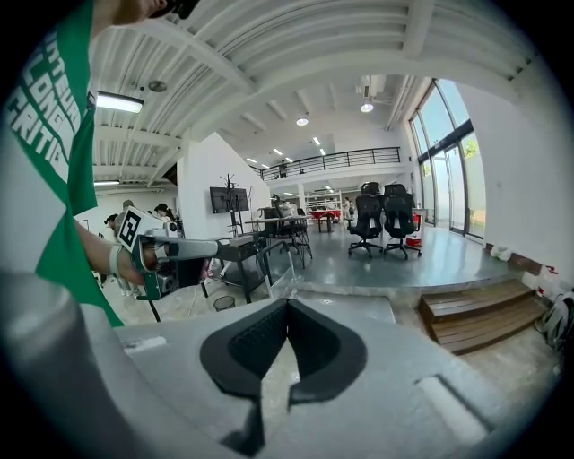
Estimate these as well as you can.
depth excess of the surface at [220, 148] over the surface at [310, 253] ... 3.3 ft
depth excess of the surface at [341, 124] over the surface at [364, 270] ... 12.9 ft
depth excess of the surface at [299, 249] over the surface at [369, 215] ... 2.3 ft
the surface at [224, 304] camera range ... 4.3 ft
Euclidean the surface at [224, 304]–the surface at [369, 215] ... 7.7 ft
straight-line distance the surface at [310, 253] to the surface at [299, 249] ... 1.2 ft
